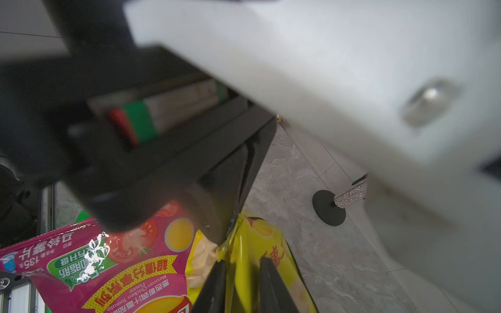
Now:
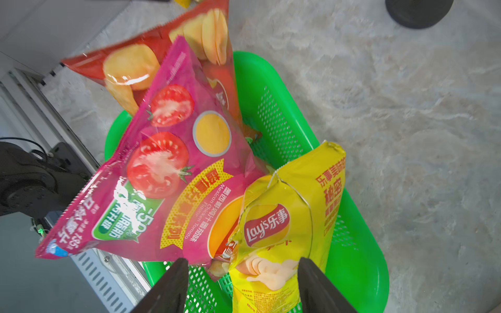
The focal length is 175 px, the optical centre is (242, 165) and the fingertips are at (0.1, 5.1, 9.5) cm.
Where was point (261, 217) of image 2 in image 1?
out of view
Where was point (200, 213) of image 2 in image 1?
[134, 291]
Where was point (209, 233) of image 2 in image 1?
out of view
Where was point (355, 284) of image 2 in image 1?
out of view
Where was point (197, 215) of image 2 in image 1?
[131, 292]
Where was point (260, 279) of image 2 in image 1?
out of view
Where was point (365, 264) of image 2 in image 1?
out of view
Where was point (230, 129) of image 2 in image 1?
[193, 237]
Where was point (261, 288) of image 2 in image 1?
out of view
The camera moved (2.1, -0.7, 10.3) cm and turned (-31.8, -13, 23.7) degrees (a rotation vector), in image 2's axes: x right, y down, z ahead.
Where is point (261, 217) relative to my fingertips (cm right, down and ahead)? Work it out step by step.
Same point in image 1: out of view, so can't triangulate
Depth ≈ 14.4 cm
Right of the camera ≈ 1.5 cm
Down from the camera ≈ 3.9 cm
From the fingertips = (right, down, depth) - fingertips = (1.5, 3.9, 14.4) - (0.1, 5.1, 9.5) = (1.4, -1.2, 4.9) cm
Would closing now pinch that exact spot? no
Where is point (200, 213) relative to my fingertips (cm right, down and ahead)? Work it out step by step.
Same point in image 1: (134, 291)
Lens distortion: small, but non-square pixels can throw off triangulation
Depth ≈ 17.6 cm
Right of the camera ≈ -4.2 cm
Down from the camera ≈ 4.4 cm
From the fingertips = (right, down, depth) - fingertips = (-4.2, 4.4, 17.6) - (0.1, 5.1, 9.5) = (-4.3, -0.7, 8.1) cm
Would closing now pinch that exact spot? no
